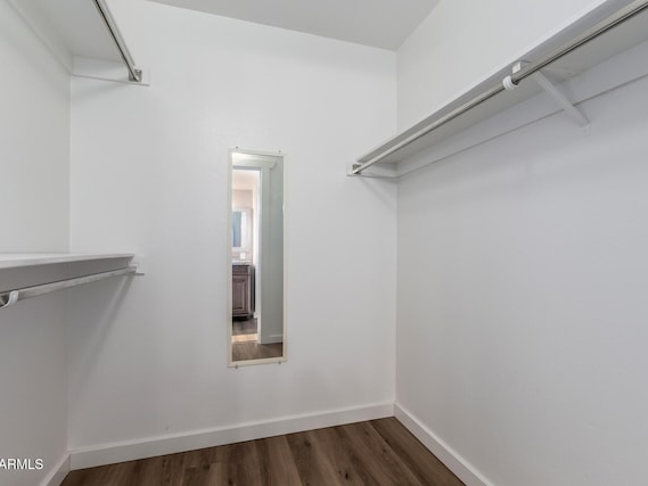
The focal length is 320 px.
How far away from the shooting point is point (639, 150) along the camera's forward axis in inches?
36.9

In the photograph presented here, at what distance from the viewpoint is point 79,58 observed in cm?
168

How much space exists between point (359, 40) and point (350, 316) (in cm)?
190

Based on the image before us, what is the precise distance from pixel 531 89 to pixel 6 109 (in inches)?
77.3

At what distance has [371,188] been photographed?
2.23 meters

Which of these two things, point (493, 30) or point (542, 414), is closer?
point (542, 414)

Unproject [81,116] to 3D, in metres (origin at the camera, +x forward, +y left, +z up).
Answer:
(1.70, 1.30, 0.68)

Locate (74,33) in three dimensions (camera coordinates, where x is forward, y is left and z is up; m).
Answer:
(1.49, 1.17, 0.98)

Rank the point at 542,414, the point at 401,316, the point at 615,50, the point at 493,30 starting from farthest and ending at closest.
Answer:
1. the point at 401,316
2. the point at 493,30
3. the point at 542,414
4. the point at 615,50

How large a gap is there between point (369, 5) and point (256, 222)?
145cm

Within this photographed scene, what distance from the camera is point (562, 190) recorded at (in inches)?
45.7

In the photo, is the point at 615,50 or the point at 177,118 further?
the point at 177,118

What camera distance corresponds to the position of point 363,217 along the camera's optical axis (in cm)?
221

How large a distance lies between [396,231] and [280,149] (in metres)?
0.99

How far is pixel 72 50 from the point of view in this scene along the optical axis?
1627mm

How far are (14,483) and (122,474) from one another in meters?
0.53

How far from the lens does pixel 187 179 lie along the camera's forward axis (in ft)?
6.13

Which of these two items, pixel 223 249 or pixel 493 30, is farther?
pixel 223 249

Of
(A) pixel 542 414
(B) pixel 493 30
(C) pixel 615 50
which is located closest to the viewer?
(C) pixel 615 50

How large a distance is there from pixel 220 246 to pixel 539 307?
1.64 m

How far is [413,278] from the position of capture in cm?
207

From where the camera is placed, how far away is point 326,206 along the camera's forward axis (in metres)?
2.14

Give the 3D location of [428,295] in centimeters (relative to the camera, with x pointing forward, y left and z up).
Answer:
(192, -64, -32)
